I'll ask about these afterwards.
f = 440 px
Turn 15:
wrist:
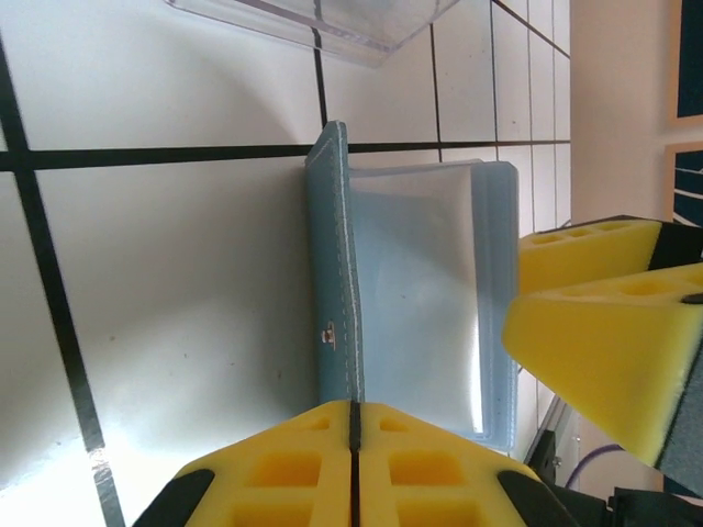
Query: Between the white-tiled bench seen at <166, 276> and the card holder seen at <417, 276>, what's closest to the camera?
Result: the white-tiled bench
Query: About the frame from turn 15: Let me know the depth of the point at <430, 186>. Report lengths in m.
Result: 0.132 m
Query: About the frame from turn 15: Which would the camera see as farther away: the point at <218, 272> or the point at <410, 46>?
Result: the point at <410, 46>
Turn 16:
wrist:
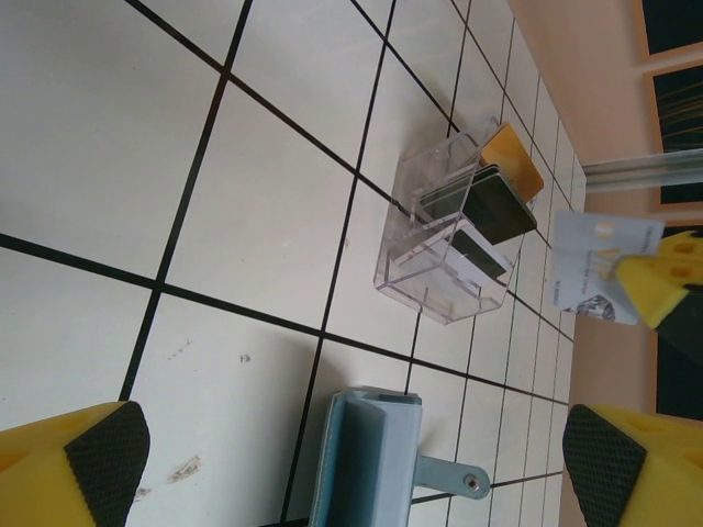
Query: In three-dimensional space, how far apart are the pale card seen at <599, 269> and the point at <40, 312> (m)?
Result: 0.281 m
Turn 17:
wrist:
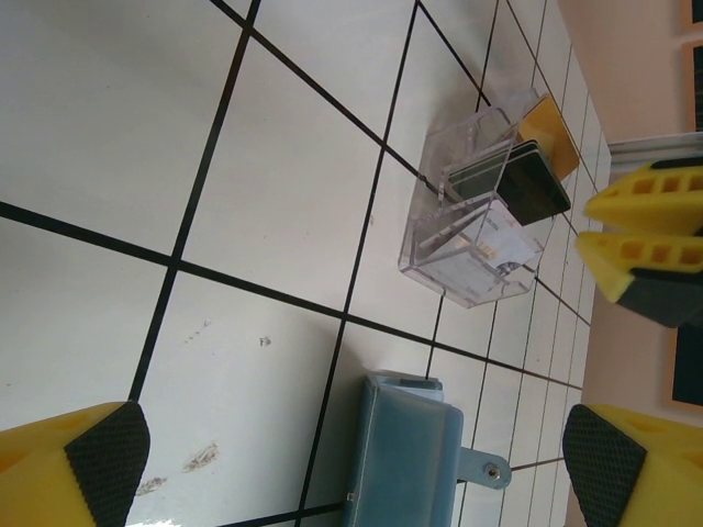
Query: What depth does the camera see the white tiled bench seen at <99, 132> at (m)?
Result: 0.136 m
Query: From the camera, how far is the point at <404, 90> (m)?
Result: 0.261 m
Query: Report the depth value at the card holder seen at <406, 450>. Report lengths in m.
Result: 0.223 m
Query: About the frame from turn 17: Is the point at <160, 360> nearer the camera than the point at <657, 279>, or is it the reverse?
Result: the point at <160, 360>
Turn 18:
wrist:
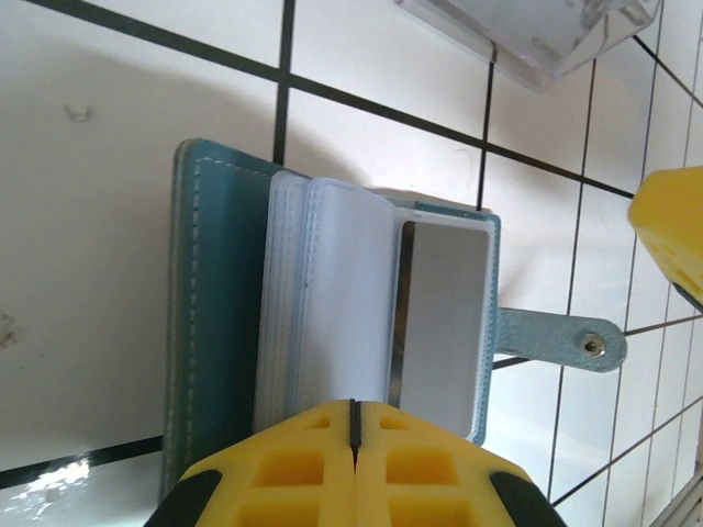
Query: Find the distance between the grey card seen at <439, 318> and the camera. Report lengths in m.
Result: 0.158 m
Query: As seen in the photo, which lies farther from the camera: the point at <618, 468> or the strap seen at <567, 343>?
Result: the point at <618, 468>
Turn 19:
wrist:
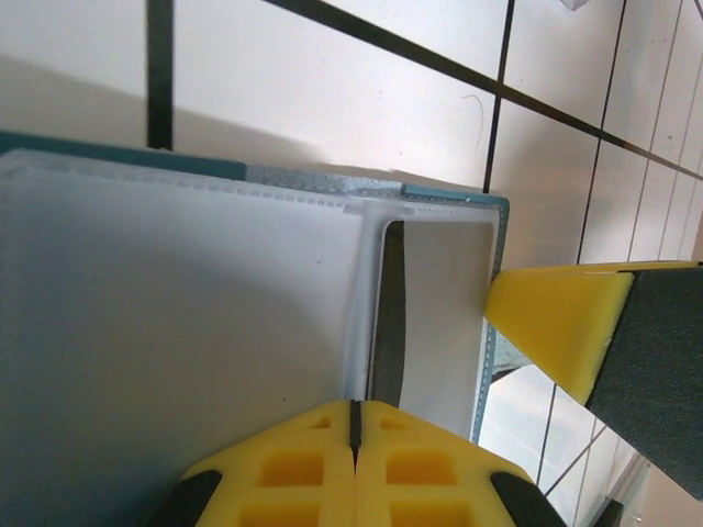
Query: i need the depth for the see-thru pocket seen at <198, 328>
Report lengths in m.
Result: 0.064 m
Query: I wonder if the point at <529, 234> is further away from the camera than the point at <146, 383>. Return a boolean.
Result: true
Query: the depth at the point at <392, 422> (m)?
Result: 0.081 m
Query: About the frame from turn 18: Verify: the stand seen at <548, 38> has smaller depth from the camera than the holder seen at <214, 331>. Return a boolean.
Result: false
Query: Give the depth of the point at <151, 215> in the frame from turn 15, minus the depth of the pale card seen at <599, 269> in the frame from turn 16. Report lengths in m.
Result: -0.152 m
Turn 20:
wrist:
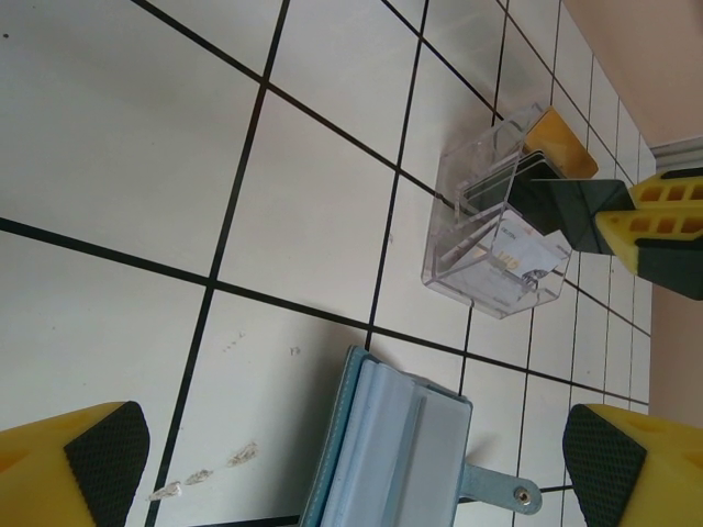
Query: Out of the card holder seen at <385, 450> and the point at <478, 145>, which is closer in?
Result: the card holder seen at <385, 450>
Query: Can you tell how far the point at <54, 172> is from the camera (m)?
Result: 0.149 m
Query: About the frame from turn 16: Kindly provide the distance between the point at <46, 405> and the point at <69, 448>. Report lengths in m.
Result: 0.090 m
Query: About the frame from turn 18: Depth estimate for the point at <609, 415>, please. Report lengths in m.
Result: 0.314 m
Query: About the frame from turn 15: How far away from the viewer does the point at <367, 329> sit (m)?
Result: 0.147 m
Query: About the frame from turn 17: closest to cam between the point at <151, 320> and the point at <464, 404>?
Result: the point at <151, 320>
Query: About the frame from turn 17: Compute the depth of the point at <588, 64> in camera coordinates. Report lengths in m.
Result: 0.581 m
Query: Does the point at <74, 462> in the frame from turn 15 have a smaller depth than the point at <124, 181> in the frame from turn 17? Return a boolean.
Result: true
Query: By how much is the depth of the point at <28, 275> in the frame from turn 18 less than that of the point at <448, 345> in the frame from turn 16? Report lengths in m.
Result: 0.272 m
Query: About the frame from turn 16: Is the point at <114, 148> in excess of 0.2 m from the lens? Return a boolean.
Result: false
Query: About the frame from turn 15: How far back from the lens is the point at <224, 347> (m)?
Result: 0.129 m
